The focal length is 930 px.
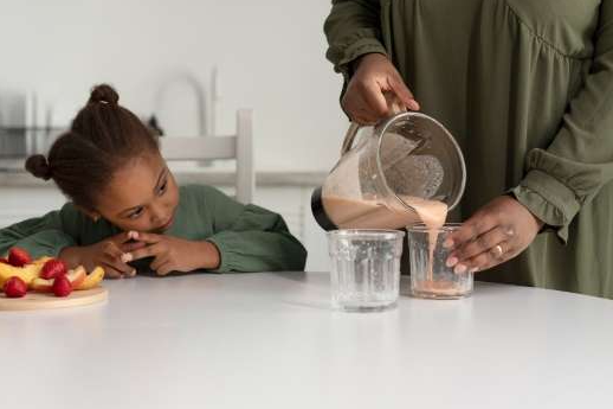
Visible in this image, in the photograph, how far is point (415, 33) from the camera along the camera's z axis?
1.34m

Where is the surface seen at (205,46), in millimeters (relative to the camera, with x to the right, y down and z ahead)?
(-374, -582, 3438)

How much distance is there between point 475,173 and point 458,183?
0.62 ft

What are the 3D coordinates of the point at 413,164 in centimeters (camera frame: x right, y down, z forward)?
(13, -5, 114)

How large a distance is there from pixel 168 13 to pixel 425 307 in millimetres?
2597

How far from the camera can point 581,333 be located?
2.94 feet

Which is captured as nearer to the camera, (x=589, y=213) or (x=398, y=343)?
(x=398, y=343)

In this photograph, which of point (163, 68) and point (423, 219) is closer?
point (423, 219)

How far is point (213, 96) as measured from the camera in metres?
3.41

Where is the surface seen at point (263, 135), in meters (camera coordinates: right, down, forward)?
(-0.16, -0.26, 3.47)

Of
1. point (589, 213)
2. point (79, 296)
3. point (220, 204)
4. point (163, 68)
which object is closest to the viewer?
point (79, 296)

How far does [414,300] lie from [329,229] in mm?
172

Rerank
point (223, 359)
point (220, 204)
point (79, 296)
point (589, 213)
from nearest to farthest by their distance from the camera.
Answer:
point (223, 359) → point (79, 296) → point (589, 213) → point (220, 204)

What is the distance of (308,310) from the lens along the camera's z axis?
1024 mm

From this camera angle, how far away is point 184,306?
1.05 metres

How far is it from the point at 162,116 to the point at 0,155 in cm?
59

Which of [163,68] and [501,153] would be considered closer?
[501,153]

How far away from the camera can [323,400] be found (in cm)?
63

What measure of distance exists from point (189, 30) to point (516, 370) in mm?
2876

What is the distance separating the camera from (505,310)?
40.6 inches

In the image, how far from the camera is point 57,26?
337 cm

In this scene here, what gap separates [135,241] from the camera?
4.52 ft

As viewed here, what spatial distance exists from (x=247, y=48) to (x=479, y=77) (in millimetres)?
2237
